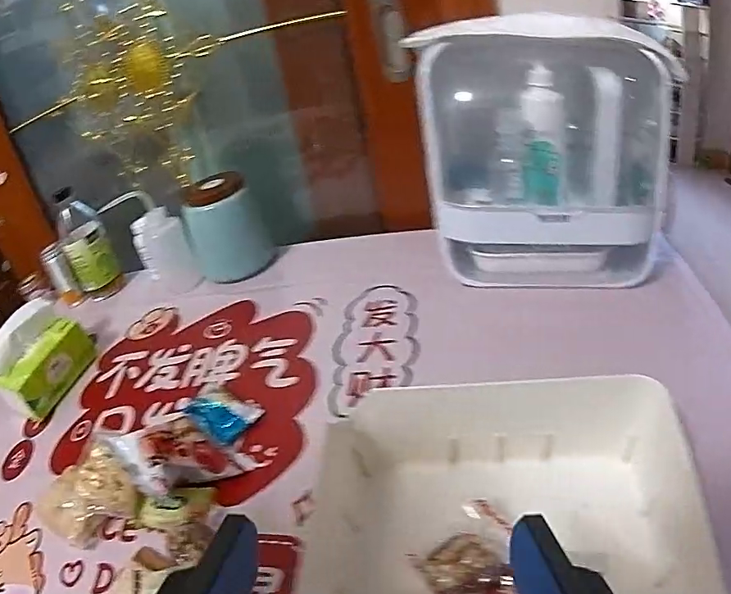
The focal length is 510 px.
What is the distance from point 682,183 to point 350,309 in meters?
2.643

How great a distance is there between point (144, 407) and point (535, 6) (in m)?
0.669

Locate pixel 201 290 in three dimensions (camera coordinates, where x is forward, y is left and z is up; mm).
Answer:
(706, 238, 15)

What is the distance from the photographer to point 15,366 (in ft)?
1.738

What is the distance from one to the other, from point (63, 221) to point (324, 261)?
0.429 meters

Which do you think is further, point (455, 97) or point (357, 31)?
point (357, 31)

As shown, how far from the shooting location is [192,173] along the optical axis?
74.2 centimetres

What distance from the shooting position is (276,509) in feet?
1.264

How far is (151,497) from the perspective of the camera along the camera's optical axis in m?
0.394

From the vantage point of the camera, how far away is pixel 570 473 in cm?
35.5

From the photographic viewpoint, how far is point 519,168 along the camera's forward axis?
1.677 feet

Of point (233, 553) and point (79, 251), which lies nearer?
point (233, 553)

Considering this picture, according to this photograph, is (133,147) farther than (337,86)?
Yes

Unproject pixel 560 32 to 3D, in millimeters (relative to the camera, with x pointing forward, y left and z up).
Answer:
(413, -181, 266)

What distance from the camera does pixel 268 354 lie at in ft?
1.813

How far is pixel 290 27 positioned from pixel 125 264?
478 mm

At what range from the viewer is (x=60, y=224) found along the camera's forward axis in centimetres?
69.5

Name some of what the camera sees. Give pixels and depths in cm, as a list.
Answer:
- white bin (669, 434): 28.4 cm
